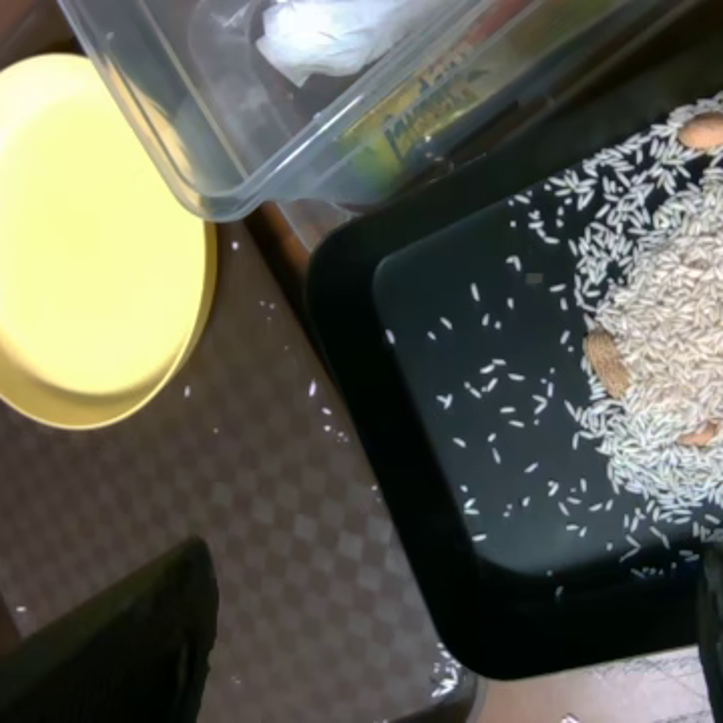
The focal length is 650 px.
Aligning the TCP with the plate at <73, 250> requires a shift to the left.
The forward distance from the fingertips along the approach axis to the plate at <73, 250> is 26 centimetres.
